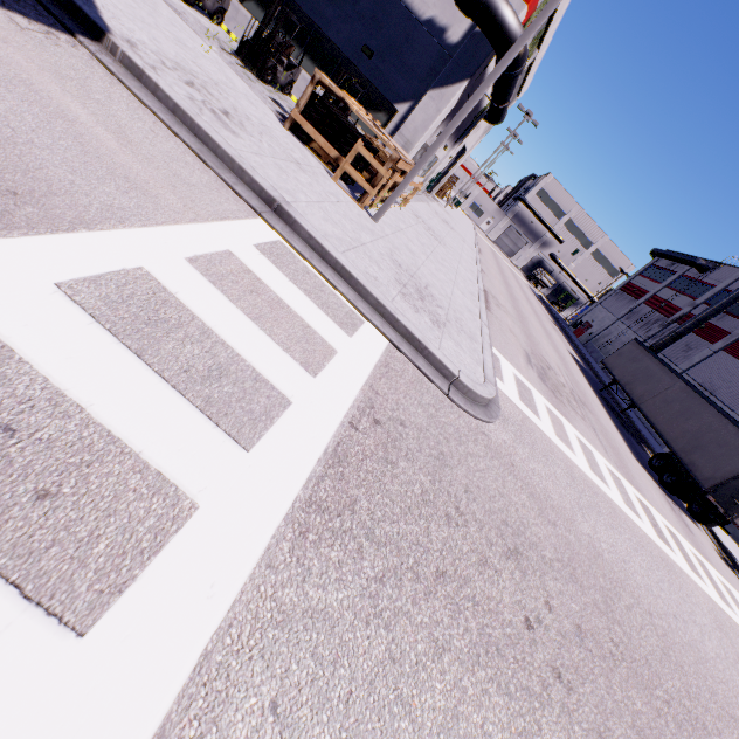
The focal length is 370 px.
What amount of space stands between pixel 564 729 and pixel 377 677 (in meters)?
2.21

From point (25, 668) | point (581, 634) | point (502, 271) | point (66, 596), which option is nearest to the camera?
point (25, 668)

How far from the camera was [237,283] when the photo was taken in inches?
172

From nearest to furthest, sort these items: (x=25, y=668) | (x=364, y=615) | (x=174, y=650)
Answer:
1. (x=25, y=668)
2. (x=174, y=650)
3. (x=364, y=615)

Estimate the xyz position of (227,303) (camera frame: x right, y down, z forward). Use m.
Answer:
(-1.51, -0.70, 3.99)

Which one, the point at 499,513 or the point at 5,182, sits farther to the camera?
the point at 499,513

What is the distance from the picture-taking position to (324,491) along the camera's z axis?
3225mm

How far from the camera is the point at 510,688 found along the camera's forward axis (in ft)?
10.6

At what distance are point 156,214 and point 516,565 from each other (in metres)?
5.83

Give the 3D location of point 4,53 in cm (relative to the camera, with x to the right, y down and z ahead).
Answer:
(-405, -351, 417)

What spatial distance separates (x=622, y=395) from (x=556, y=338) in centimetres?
1211

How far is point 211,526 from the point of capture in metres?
2.40

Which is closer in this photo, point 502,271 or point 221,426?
point 221,426

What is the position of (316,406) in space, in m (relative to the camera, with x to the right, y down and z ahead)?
(-0.55, 0.38, 3.89)

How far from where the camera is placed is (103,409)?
7.91 feet

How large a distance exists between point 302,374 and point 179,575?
2277mm

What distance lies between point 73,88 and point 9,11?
1.47 m

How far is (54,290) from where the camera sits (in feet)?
8.92

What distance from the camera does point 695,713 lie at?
5.17m

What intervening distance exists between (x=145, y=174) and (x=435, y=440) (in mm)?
4959

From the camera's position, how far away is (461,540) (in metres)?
4.09

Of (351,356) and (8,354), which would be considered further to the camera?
(351,356)

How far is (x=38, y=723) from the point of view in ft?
4.84
